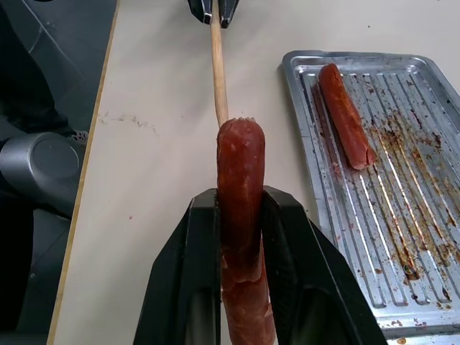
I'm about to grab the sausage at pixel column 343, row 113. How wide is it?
1.8 centimeters
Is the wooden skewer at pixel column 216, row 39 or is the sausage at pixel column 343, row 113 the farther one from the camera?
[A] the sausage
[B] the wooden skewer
[A] the sausage
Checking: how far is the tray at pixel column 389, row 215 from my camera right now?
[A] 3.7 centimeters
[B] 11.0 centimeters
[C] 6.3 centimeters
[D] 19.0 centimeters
[D] 19.0 centimeters
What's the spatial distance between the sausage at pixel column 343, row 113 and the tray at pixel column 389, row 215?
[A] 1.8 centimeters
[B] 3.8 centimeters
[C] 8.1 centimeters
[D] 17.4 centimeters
[C] 8.1 centimeters
